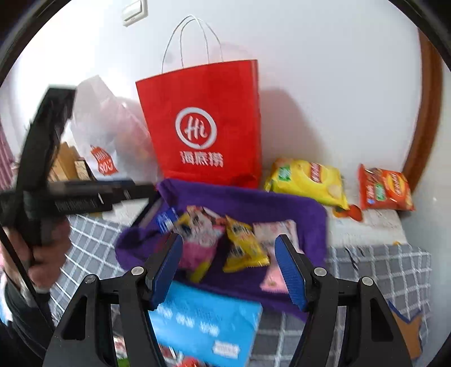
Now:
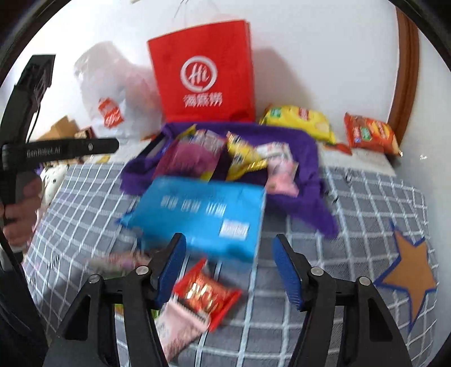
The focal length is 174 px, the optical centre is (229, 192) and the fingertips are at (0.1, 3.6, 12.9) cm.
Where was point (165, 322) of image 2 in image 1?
out of view
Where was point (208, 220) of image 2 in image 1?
[202, 336]
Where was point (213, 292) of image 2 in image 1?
out of view
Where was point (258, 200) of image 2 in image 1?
[254, 319]
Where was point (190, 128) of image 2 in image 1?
[185, 215]
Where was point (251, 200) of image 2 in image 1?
[246, 320]
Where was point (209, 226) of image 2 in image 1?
[203, 343]
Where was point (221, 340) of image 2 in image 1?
out of view
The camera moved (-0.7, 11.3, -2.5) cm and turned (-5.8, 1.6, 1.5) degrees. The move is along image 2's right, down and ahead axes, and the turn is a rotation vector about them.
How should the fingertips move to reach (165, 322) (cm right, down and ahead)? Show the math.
Match in image 1: out of view, so can't triangulate
Depth ≈ 13.5 cm
Right of the camera ≈ -6.7 cm
Down from the camera ≈ 13.6 cm
Offset = (right, down, depth) - fingertips = (-6.7, 13.6, 13.5) - (0.1, 3.6, 12.9) = (-6.8, 10.0, 0.6) cm
Is that point where the fingertips would close? no
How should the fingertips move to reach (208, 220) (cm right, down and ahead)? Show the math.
Match in image 1: (202, 336)
Lens distortion: too large to triangulate
Depth ≈ 17.6 cm
Right of the camera = (x - centre x) · depth / focal length = (208 - 229) · 17.6 / 174 = -2.1 cm
Down from the camera = (y - centre y) · depth / focal length = (220 - 192) · 17.6 / 174 = 2.8 cm
Offset = (right, down, depth) - fingertips = (-2.1, 2.8, 17.6) - (0.1, 3.6, 12.9) = (-2.2, -0.8, 4.7) cm
Is that point where the fingertips would close? no
